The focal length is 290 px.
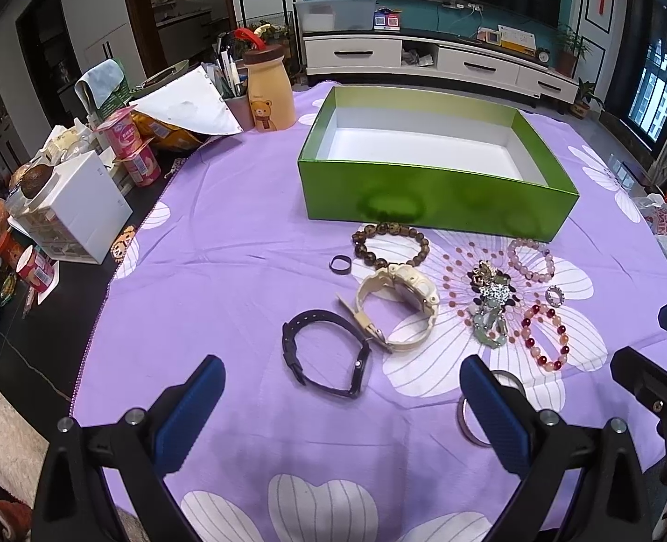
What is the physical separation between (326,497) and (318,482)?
0.52 inches

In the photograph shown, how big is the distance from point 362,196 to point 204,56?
12.540 ft

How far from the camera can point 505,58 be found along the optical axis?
124.0 cm

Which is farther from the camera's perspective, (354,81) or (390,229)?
(354,81)

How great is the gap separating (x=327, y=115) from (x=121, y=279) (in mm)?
320

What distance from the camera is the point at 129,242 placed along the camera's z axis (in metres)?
0.295

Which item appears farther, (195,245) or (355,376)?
(195,245)

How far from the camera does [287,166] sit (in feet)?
1.155

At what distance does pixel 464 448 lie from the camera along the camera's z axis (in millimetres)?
160

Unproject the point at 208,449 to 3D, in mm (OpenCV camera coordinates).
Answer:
(-95, 133, 170)

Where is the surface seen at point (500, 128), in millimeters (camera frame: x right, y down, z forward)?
(249, -217, 340)

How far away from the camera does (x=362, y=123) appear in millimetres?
387

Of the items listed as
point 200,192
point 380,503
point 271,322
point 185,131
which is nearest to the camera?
point 380,503

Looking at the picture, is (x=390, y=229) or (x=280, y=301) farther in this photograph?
(x=390, y=229)

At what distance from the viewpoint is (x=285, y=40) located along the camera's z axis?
1.430 metres

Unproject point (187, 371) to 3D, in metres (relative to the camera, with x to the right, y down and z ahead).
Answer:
(-0.122, 0.083, 0.206)

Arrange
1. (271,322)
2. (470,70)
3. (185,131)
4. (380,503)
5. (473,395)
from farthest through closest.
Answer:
(470,70)
(185,131)
(271,322)
(380,503)
(473,395)

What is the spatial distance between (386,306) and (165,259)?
236 mm

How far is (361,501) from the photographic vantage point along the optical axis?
0.147 metres

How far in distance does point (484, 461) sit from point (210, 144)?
0.532 meters

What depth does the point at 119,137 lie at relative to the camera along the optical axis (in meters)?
0.291

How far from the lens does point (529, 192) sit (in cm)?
21.0

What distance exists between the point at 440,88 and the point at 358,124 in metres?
1.694
